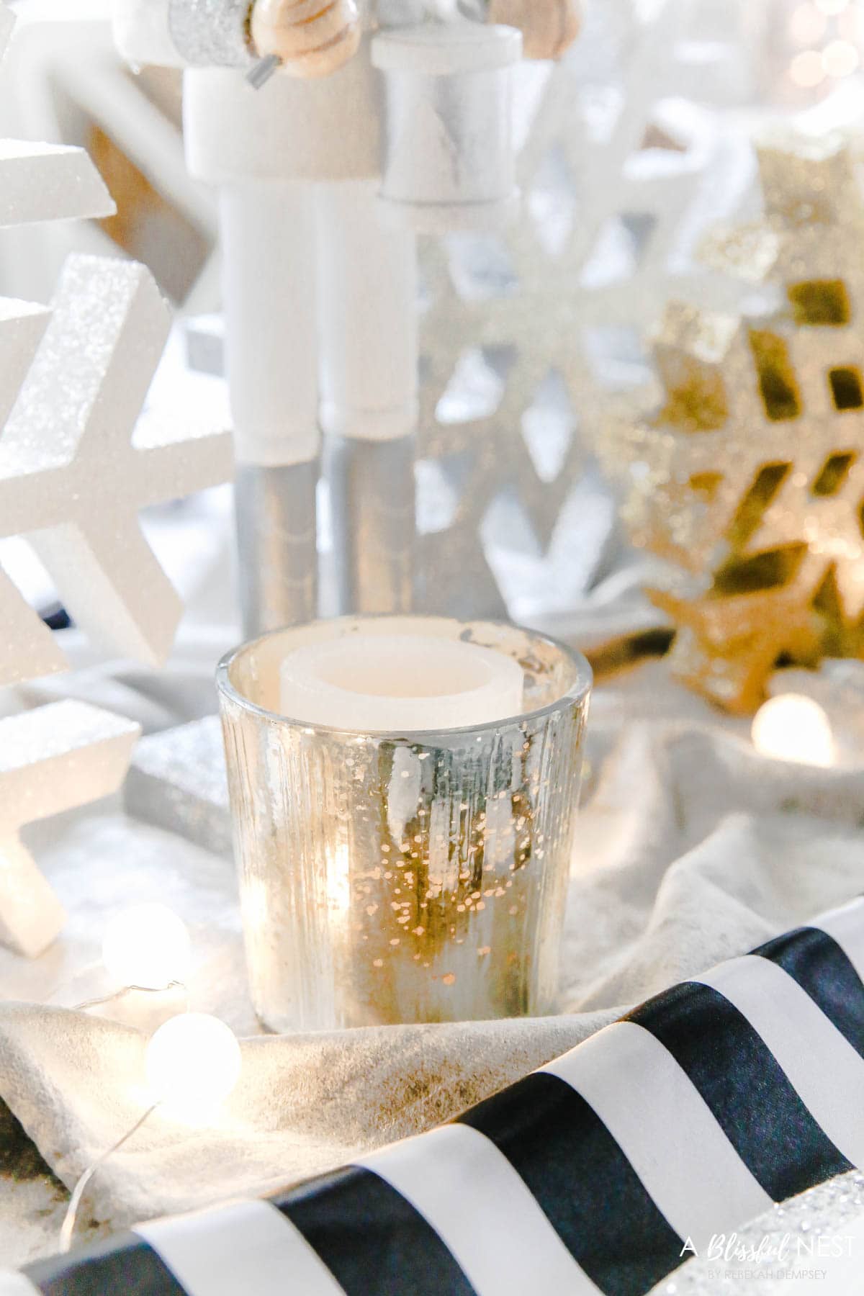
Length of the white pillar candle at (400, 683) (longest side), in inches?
about 2 inches

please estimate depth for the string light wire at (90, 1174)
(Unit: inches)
about 14 inches

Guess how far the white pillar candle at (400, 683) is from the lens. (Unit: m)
about 0.44 metres

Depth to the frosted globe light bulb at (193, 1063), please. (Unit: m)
about 0.38 metres

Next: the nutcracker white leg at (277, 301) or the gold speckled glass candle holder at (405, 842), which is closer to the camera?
the gold speckled glass candle holder

